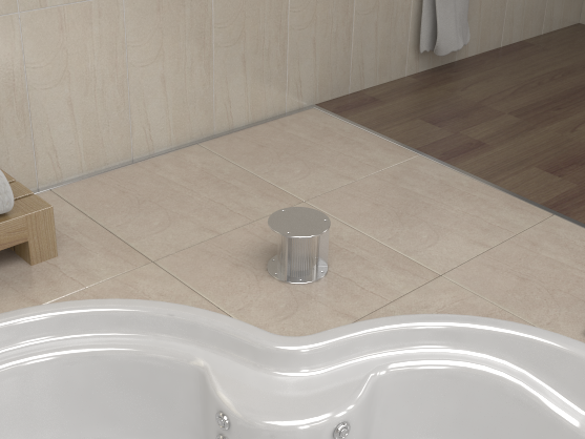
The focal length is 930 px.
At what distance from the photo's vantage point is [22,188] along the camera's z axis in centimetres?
233

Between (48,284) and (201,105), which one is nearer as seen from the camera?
(48,284)

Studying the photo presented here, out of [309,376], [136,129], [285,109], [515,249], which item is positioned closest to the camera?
[309,376]

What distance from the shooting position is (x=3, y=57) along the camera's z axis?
2.40 metres

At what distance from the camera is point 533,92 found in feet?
11.2

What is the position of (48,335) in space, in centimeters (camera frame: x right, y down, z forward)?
(-53, 25, 210)

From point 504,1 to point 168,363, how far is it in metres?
2.37

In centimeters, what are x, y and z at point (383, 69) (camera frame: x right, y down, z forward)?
(34, -55, 342)

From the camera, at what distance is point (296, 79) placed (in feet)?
10.3

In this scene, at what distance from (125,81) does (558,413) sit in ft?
4.87

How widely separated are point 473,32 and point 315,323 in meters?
2.01

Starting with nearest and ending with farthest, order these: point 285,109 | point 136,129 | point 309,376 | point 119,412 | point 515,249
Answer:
point 309,376 < point 119,412 < point 515,249 < point 136,129 < point 285,109

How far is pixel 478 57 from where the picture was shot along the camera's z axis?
3752 mm

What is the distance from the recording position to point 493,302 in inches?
86.0

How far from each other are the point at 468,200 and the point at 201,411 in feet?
3.32

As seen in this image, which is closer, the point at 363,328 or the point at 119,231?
the point at 363,328

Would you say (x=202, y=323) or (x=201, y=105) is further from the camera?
(x=201, y=105)

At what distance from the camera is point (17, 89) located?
2.46 metres

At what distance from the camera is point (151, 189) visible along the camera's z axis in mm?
2644

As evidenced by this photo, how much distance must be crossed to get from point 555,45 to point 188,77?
1.85m

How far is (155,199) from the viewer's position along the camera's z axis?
8.52ft

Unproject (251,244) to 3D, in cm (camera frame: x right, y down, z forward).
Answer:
(-10, 6, 239)

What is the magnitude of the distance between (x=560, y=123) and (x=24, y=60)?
69.7 inches
